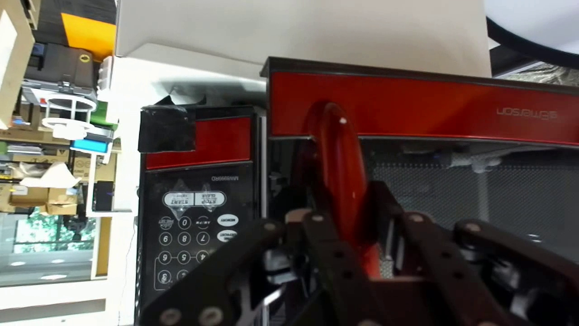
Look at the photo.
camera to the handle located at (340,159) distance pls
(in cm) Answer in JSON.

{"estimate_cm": 16.6}

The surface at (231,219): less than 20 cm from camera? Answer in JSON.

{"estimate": false}

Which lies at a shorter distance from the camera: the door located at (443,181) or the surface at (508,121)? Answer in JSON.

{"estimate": "surface at (508,121)"}

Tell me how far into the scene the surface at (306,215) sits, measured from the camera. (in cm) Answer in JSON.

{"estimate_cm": 12.9}

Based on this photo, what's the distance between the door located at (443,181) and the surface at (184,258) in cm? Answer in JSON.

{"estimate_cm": 24.4}

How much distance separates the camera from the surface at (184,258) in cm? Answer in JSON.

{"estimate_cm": 31.7}

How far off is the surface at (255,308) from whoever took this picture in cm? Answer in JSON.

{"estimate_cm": 11.2}

